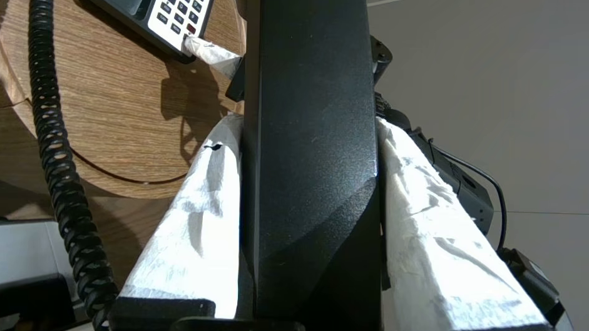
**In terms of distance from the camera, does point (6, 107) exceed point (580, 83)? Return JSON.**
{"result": false}

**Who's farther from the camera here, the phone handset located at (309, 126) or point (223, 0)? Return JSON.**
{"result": "point (223, 0)"}

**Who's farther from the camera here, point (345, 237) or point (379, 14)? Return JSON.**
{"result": "point (379, 14)"}

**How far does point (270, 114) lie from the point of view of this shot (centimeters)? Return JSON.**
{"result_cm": 10.2}

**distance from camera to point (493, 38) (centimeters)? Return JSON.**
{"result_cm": 85.5}

